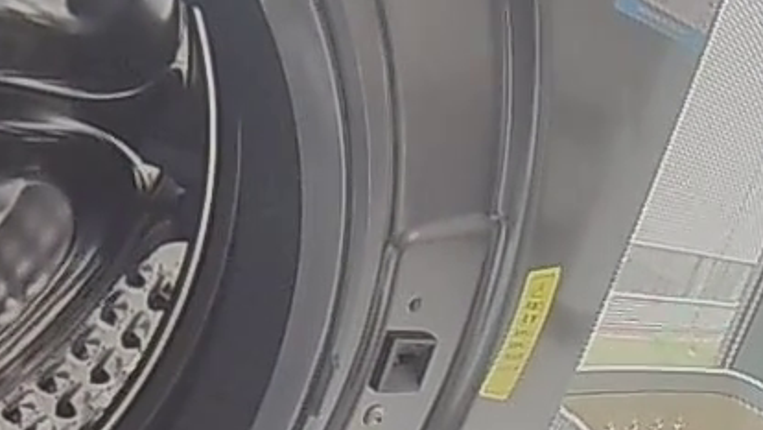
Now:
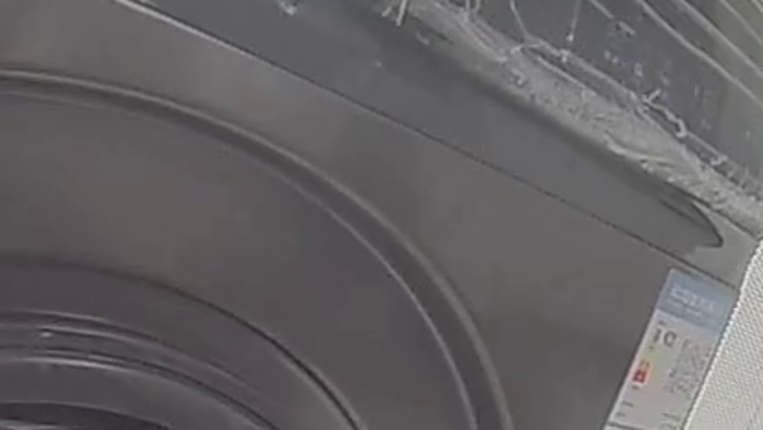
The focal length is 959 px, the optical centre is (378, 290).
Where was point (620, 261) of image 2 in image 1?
out of view
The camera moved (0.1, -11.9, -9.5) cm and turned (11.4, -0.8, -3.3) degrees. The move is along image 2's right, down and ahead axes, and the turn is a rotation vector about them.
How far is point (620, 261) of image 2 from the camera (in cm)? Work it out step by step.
Same point in image 1: out of view, so can't triangulate
Depth ~ 38.2 cm
